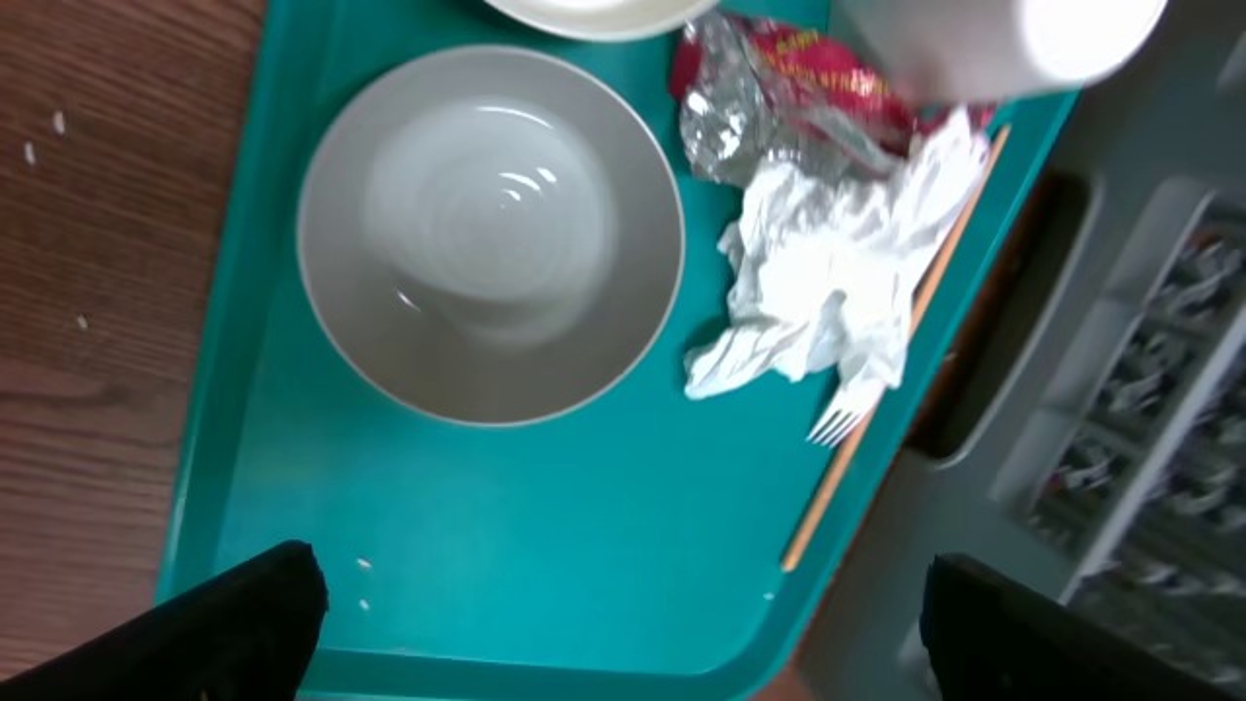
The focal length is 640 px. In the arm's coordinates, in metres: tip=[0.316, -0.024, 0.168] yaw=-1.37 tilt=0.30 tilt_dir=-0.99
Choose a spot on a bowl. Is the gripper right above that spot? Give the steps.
Bowl: pixel (491, 211)
Going straight down, the gripper lands at: (505, 295)
Gap right in the image: about -0.004 m
Gap up in the image: about 0.034 m
Image right, in the arm's axes = (cos(yaw), sin(yaw)) = (cos(-1.37), sin(-1.37)) = (0.199, -0.980)
Image up, in the arm's axes = (-sin(yaw), cos(yaw)) = (0.980, 0.199)
Move = gap right * image right + gap up * image up = -0.004 * (0.199, -0.980) + 0.034 * (0.980, 0.199) = (0.033, 0.011) m
New position = tip + move = (0.316, -0.024) + (0.033, 0.011) = (0.349, -0.013) m
Length of the move = sqrt(0.033^2 + 0.011^2) = 0.035 m
Lined up (within 0.02 m)? 0.035 >= 0.02, so no
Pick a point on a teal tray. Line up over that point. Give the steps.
Teal tray: pixel (548, 553)
Going straight down, the gripper lands at: (505, 295)
Gap right in the image: about 0.014 m
Gap up in the image: about -0.128 m
Image right, in the arm's axes = (cos(yaw), sin(yaw)) = (cos(-1.37), sin(-1.37)) = (0.199, -0.980)
Image up, in the arm's axes = (-sin(yaw), cos(yaw)) = (0.980, 0.199)
Move = gap right * image right + gap up * image up = 0.014 * (0.199, -0.980) + (-0.128) * (0.980, 0.199) = (-0.123, -0.039) m
New position = tip + move = (0.316, -0.024) + (-0.123, -0.039) = (0.193, -0.063) m
Length of the move = sqrt((-0.123)^2 + (-0.039)^2) = 0.129 m
Already lined up (within 0.02 m)? 0.129 >= 0.02, so no
